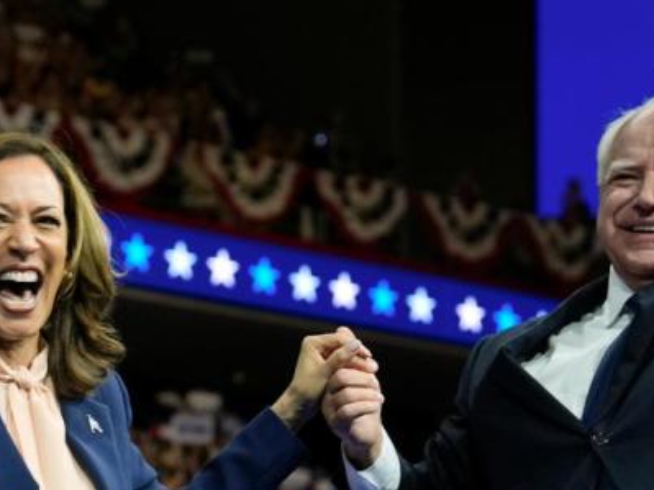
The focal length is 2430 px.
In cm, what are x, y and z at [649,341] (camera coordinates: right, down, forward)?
(36, 11, 273)

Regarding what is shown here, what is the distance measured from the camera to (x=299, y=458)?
3.08 meters

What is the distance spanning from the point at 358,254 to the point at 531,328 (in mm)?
13536

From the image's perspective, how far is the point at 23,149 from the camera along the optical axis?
2.77 meters

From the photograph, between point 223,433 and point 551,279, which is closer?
point 223,433

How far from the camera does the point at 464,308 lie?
55.8ft

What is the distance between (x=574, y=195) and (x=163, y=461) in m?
6.17

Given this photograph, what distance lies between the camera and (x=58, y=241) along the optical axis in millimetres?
2731

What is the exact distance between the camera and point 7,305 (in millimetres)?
2717

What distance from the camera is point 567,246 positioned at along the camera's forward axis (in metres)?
17.8

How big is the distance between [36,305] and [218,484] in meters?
0.42

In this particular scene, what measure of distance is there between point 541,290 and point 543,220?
552 mm

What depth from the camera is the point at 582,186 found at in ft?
61.5

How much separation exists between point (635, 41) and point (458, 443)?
1512 cm

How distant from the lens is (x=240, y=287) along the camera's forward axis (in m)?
15.6

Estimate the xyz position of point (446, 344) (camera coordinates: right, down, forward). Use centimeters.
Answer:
(83, 70, 1702)

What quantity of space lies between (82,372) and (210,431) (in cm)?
1019

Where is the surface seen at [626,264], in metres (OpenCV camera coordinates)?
(0.35, 0.02, 2.84)

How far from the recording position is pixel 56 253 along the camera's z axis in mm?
2732
